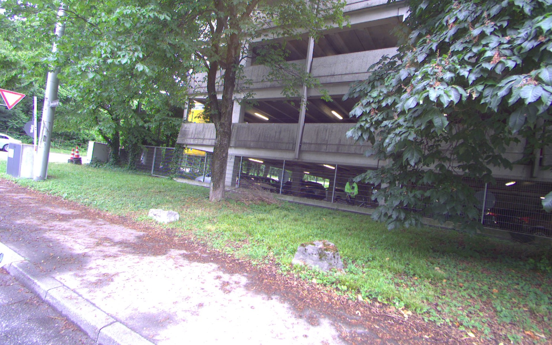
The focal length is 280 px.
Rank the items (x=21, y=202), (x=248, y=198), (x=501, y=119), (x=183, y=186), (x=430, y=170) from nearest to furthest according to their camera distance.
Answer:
(x=501, y=119) < (x=430, y=170) < (x=21, y=202) < (x=248, y=198) < (x=183, y=186)

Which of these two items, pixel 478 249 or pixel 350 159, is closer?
pixel 478 249

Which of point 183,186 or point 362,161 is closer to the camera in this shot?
point 362,161

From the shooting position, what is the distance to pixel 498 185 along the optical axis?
4.08 metres

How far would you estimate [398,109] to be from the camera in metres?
2.82

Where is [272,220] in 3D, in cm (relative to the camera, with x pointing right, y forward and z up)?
(-12, 699, -95)

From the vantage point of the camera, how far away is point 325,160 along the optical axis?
39.6 feet

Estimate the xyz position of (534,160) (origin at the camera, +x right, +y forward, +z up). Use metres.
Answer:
(6.21, 6.86, 0.45)

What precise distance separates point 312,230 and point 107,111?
16.5 meters

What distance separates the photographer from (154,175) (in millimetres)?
17981

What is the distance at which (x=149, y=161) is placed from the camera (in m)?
23.3

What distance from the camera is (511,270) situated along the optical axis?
4880 mm

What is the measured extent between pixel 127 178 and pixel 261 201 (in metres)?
8.25

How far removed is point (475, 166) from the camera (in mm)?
4205

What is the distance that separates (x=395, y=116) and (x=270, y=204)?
5.94 meters

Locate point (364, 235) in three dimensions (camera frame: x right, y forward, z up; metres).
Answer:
(1.97, 6.36, -1.19)

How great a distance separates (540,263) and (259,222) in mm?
5518

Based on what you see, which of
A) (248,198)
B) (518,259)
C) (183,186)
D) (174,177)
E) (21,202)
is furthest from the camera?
(174,177)

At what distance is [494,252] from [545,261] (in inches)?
32.5

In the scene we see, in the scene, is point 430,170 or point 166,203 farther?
point 166,203

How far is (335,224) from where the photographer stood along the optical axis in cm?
729

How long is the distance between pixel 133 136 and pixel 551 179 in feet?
63.0

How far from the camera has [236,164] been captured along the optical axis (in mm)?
14799
